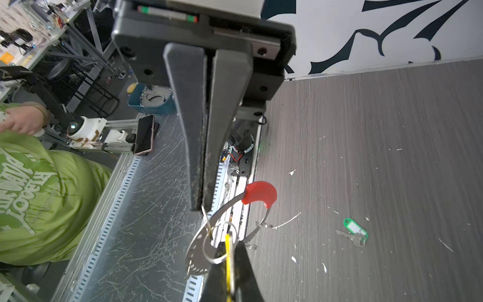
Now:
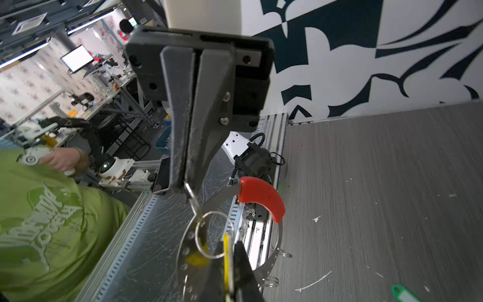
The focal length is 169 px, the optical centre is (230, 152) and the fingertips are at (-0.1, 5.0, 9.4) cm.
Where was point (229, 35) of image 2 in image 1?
[244, 17]
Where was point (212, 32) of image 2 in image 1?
[223, 11]
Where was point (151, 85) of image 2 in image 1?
[146, 71]
